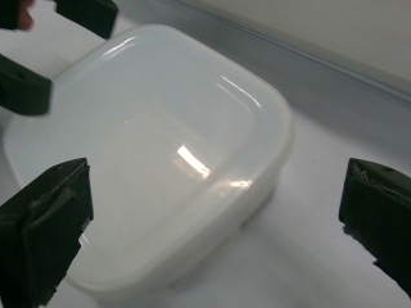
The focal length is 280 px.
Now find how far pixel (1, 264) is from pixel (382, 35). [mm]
233
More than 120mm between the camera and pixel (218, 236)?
yep
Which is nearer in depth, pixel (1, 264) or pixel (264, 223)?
pixel (1, 264)
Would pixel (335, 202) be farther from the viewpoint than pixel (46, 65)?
nope
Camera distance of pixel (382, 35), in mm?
191
